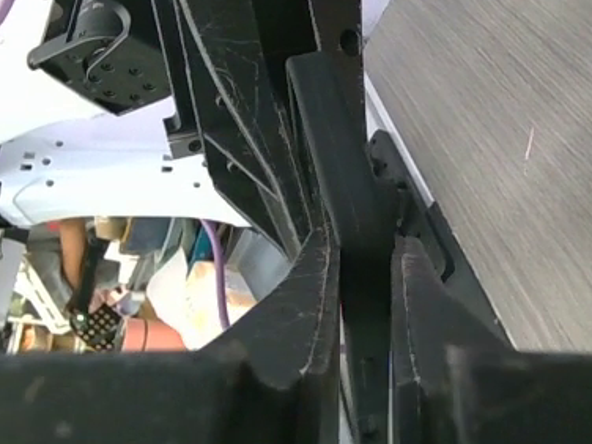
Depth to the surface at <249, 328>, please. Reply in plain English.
Depth: 8.9 cm.

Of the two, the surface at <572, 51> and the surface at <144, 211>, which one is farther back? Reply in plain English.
That's the surface at <144, 211>.

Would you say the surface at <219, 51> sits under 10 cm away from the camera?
No.

